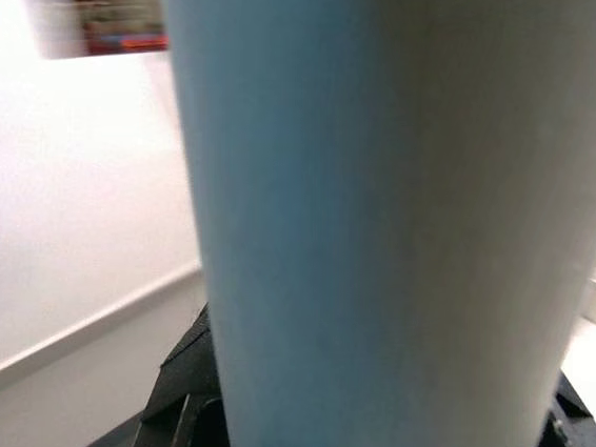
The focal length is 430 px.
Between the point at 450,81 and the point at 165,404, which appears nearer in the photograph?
the point at 450,81

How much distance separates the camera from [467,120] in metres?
0.045

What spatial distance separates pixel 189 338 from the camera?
83 millimetres

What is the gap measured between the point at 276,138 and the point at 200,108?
11 millimetres

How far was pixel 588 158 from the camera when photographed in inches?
1.87

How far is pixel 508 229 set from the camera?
1.90 inches

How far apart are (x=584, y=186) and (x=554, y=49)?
16mm

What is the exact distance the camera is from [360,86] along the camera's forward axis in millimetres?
45

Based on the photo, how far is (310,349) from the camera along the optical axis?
0.185ft

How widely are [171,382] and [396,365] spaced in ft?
0.121

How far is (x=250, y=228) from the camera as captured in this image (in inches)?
2.11

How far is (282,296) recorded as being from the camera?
0.055 metres

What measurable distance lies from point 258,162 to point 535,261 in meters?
0.035

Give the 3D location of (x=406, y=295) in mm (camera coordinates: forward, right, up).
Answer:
(52, 13, -9)

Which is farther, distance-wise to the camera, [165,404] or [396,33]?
[165,404]

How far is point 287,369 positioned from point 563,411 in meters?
0.047

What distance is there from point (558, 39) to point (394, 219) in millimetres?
25

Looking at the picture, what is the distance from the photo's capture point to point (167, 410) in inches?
2.59

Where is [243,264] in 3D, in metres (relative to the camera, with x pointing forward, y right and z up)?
(0.056, -0.007, -0.005)

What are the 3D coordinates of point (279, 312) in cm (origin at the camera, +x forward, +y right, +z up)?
(5.6, -0.2, -1.2)

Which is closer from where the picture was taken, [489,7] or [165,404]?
[489,7]
